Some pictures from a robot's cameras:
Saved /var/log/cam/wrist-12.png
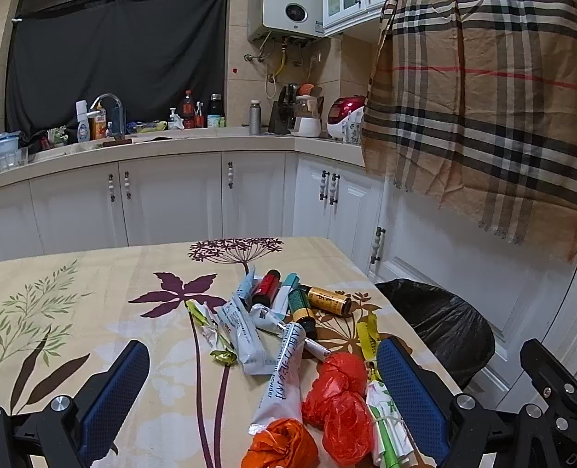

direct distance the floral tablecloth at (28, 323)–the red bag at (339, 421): 15.2in
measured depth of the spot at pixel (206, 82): 60.1in
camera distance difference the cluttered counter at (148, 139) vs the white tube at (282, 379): 34.4in
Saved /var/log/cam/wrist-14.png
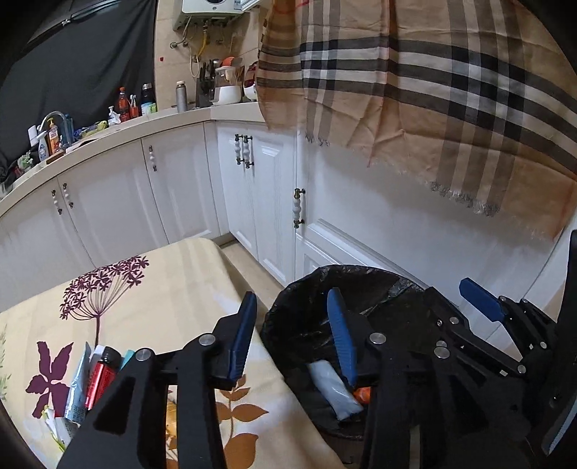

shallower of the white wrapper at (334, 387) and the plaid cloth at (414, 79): The plaid cloth
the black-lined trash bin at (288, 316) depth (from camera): 12.6in
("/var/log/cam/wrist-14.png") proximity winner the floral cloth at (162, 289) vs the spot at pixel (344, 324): The spot at pixel (344, 324)
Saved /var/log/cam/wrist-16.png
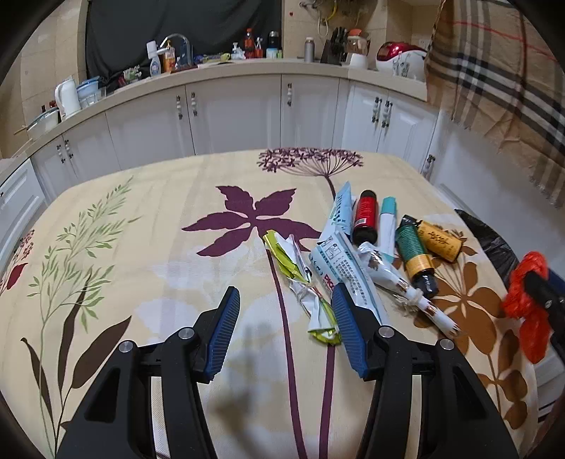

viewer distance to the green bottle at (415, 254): 6.2in
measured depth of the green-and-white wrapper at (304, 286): 5.7in
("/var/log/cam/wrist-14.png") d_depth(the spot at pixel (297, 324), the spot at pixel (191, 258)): 2.9in
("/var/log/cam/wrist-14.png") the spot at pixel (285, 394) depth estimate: 5.5in
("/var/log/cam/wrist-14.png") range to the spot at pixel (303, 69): 12.9in
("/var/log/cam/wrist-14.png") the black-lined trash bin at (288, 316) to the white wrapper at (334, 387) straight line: 5.2in
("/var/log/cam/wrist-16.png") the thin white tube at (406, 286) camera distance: 5.4in
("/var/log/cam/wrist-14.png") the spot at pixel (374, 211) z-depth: 16.3in
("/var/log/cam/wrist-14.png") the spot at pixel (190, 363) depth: 2.5in
